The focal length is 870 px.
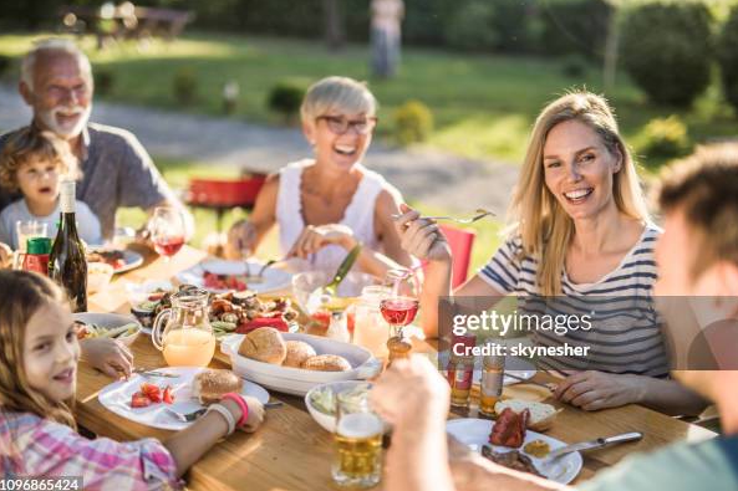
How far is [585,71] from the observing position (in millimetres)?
23575

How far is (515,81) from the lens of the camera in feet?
73.0

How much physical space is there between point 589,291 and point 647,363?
33cm

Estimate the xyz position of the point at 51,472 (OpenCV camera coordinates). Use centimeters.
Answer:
(-71, 51, 197)

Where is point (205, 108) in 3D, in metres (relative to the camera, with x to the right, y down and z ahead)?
(-3.14, -2.64, 16.89)

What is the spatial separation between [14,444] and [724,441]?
1497 millimetres

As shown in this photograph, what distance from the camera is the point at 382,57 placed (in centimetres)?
2166

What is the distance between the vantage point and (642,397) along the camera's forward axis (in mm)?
2654

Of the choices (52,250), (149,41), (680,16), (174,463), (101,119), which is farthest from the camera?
(149,41)

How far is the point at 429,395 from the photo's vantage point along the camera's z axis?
1.70 metres

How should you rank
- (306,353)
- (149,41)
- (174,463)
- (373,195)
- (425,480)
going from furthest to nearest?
(149,41), (373,195), (306,353), (174,463), (425,480)

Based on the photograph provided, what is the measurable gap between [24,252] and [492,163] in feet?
33.3

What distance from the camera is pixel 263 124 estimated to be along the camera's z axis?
15329 mm

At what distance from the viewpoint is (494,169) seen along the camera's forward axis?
12.4 m

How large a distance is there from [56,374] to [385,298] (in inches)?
43.5

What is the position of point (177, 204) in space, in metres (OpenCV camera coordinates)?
(-1.00, -0.21, 4.56)

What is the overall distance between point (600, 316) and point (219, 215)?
4.13 meters

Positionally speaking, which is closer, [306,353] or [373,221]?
[306,353]

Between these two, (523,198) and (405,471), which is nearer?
(405,471)

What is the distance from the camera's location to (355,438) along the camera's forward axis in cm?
198

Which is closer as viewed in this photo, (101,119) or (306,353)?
(306,353)

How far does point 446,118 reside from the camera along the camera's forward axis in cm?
1662

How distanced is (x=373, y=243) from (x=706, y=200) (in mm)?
2973
